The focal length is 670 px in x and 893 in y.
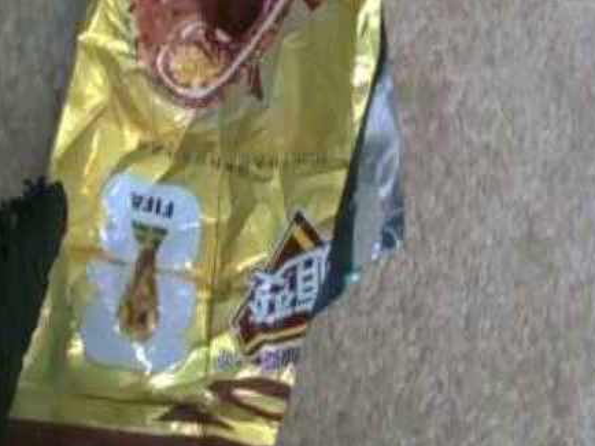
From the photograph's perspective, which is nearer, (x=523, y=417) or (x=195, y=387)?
(x=195, y=387)

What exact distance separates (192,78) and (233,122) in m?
0.01

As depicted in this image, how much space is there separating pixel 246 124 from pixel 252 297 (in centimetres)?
3.2

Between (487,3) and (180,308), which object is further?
(487,3)

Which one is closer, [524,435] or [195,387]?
[195,387]

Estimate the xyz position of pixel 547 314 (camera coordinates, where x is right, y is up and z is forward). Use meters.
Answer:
(0.099, -0.027, 0.267)

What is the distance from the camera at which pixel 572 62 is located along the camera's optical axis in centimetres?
29.1

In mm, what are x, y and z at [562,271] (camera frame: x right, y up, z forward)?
(108, -15, 274)

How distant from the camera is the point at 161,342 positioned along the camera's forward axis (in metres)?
0.16

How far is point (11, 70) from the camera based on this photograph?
146 millimetres

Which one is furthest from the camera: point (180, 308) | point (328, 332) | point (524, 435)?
point (524, 435)

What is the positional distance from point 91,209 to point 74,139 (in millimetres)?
13

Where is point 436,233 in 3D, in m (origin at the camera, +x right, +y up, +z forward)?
(0.047, -0.003, 0.231)

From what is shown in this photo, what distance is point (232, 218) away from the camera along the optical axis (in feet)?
0.54

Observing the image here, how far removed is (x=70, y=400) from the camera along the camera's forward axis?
0.494 ft

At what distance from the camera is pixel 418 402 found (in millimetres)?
220

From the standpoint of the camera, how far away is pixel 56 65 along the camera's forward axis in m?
0.15

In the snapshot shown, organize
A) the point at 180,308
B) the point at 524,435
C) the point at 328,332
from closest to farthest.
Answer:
the point at 180,308
the point at 328,332
the point at 524,435

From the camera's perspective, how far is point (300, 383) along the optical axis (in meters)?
0.19

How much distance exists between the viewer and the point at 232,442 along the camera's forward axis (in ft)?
0.54

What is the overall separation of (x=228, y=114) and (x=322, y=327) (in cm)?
5.8

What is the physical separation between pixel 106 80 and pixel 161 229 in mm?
30

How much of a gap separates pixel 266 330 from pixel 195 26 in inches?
2.33
